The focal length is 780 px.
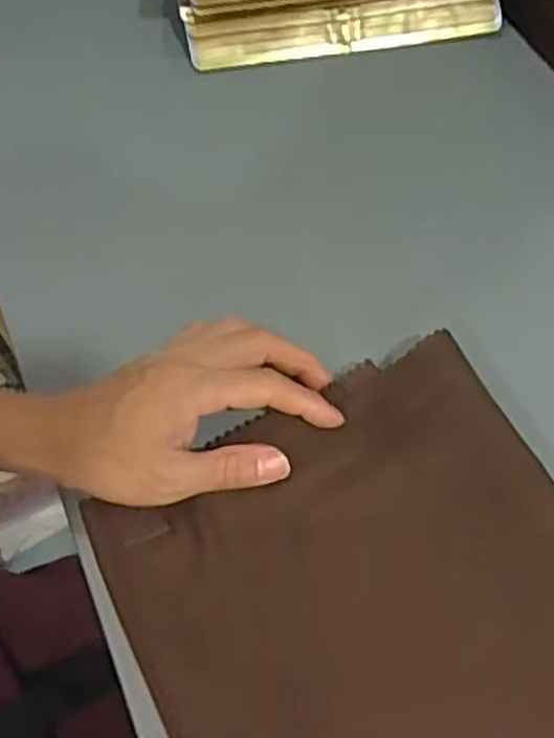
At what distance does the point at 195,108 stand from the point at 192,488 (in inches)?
14.90

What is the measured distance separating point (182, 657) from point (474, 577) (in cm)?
14.4

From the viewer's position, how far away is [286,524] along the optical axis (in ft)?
1.314

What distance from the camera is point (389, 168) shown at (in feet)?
2.353

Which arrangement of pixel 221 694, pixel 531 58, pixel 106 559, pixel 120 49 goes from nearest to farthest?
pixel 221 694
pixel 106 559
pixel 531 58
pixel 120 49

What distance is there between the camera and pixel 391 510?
39.2 cm

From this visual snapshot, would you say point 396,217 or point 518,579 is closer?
point 518,579

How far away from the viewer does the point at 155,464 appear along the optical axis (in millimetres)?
396

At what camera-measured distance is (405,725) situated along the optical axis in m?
0.343

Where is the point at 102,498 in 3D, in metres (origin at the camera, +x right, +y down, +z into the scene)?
(-0.087, 0.066, 0.405)

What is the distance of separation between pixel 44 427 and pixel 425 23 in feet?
1.442

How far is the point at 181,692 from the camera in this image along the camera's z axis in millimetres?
357

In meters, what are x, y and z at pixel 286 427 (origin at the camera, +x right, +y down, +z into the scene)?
(0.006, 0.034, 0.445)

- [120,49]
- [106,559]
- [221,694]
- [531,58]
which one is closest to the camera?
[221,694]

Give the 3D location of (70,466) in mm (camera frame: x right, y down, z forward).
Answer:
(-101, 49, 400)

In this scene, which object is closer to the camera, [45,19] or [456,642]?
[456,642]

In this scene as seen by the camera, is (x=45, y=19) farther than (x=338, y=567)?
Yes

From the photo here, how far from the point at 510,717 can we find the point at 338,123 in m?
0.504

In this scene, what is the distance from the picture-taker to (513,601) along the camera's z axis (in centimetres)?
36.2

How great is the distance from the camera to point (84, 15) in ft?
2.291

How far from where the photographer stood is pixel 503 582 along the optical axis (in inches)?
14.39

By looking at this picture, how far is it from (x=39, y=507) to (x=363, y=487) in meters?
0.785
